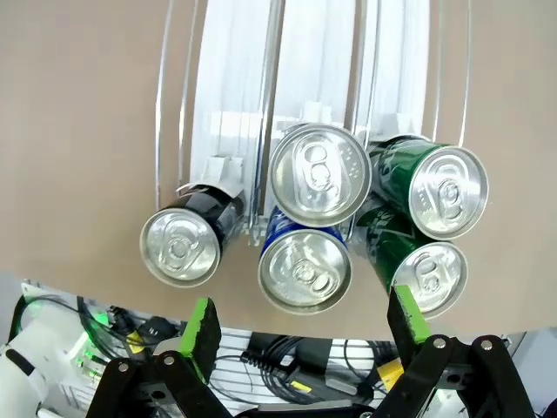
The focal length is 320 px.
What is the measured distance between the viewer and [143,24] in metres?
0.26

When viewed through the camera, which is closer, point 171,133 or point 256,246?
point 171,133

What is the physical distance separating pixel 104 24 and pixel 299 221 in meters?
0.30

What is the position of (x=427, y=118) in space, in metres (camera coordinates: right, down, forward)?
(0.146, -0.092, 0.275)

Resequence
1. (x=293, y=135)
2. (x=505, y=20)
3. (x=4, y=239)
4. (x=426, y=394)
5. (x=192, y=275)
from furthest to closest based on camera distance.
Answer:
(x=4, y=239) > (x=505, y=20) > (x=192, y=275) > (x=293, y=135) > (x=426, y=394)

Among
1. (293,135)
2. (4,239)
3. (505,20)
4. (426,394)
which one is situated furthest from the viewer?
(4,239)

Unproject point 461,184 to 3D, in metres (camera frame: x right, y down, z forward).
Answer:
(0.099, -0.015, 0.150)

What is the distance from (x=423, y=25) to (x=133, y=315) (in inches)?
24.30

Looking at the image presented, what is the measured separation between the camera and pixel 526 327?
0.34 m

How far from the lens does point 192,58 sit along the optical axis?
266 millimetres

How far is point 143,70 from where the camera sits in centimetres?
27.2

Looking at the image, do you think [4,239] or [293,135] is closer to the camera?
[293,135]

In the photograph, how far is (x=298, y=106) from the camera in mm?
272

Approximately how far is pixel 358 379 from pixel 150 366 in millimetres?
552

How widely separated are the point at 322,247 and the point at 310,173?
4.0 cm

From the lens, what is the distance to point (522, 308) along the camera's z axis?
33.2 cm

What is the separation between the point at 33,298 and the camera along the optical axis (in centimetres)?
51.4

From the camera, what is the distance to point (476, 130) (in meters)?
0.28

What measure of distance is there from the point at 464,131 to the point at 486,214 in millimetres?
97

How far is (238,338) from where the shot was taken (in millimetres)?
521

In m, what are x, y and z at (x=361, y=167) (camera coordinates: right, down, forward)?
(0.041, -0.022, 0.150)

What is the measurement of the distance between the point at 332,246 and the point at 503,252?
11.22 inches
